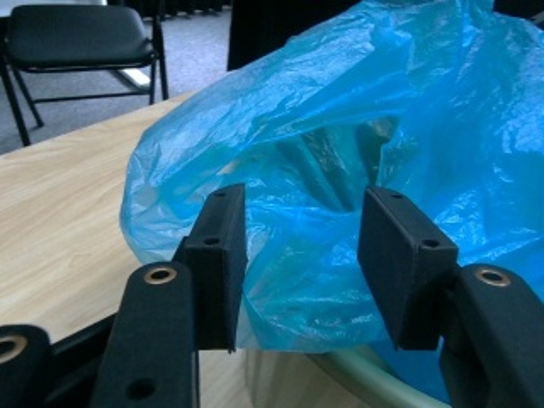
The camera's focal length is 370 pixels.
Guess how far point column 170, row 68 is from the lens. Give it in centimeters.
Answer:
187.2
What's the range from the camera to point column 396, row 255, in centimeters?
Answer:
8.2
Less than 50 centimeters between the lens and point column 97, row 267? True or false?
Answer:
true
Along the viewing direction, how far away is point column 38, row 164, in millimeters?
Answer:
427
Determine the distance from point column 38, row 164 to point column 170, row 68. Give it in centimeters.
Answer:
160.1
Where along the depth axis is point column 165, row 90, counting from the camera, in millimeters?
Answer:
1148
